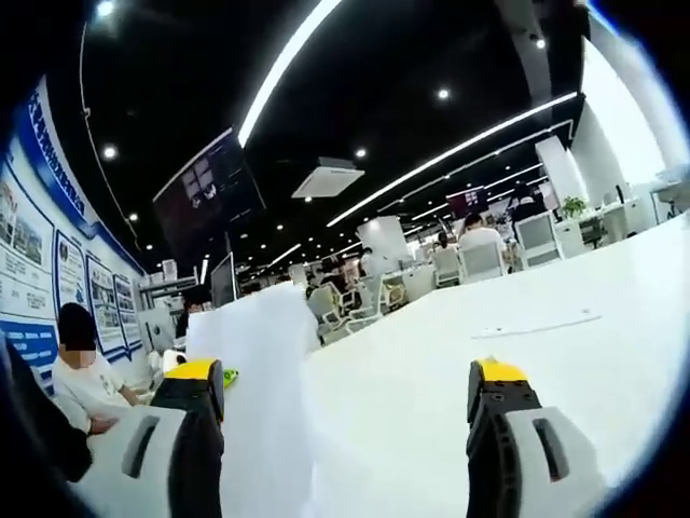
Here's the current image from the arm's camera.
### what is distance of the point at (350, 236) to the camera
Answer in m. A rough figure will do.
Somewhere near 5.62 m.

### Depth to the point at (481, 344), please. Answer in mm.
Estimated at 374 mm.

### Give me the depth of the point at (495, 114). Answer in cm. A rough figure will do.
It's 265 cm away.

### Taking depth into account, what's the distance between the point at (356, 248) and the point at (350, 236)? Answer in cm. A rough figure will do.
It's about 33 cm.

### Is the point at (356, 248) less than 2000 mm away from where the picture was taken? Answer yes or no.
no

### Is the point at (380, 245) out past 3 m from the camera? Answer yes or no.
yes

